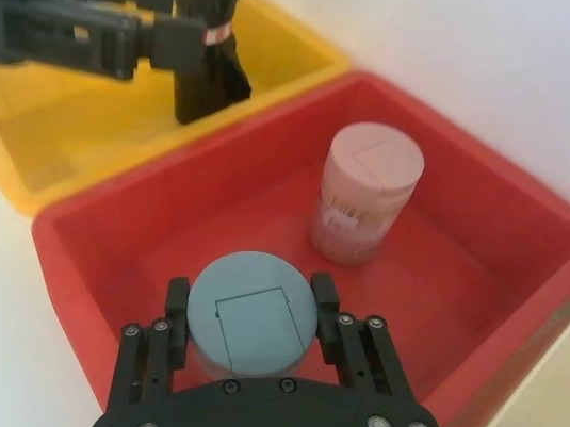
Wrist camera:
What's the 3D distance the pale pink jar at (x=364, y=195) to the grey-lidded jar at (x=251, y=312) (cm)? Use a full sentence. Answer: The straight-line distance between the pale pink jar at (x=364, y=195) and the grey-lidded jar at (x=251, y=312) is 9.2 centimeters.
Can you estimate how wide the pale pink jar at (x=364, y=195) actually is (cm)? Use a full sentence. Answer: Side to side, the width of the pale pink jar at (x=364, y=195) is about 4.6 centimeters.
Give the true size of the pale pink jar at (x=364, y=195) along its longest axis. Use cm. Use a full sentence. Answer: Physically, the pale pink jar at (x=364, y=195) is about 8.8 centimeters in length.
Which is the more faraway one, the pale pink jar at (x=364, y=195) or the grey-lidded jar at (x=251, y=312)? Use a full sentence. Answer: Of the pale pink jar at (x=364, y=195) and the grey-lidded jar at (x=251, y=312), the more remote from the camera is the pale pink jar.
